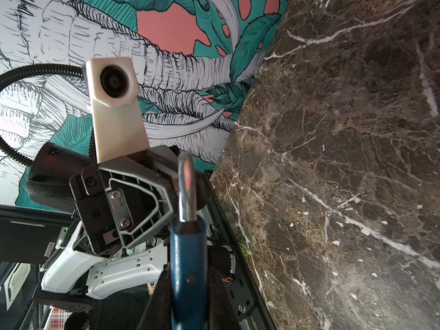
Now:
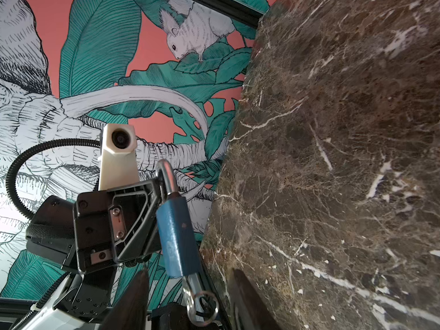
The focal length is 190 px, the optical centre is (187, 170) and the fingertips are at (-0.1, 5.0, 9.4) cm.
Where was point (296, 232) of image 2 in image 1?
[347, 184]
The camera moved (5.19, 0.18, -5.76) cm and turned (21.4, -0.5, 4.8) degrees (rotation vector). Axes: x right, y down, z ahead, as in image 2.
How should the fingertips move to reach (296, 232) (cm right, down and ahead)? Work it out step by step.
Match in image 1: (347, 184)
Lens distortion: small
With the camera's turn undone = (347, 184) rotated by (-21.4, 0.5, -4.8) degrees = (368, 246)
Parallax in x = 368 − 296 = 72 px
Pixels from centre = 368 − 187 = 181 px
Depth = (focal length × move right − pixels from centre × move ahead) ÷ parallax = (190 × 5.19 − 181 × (-5.76)) ÷ 72 = (986.1 − (-1042.56)) ÷ 72 = 2028.66 ÷ 72 = 28.2 cm
Right of the camera ≈ 16.2 cm
Down from the camera ≈ 8.6 cm
From the fingertips = (right, down, depth) − fingertips = (16.2, 8.6, 28.2) − (-0.1, 5.0, 9.4) = (16.3, 3.6, 18.8) cm
Is that point where the fingertips would close? no
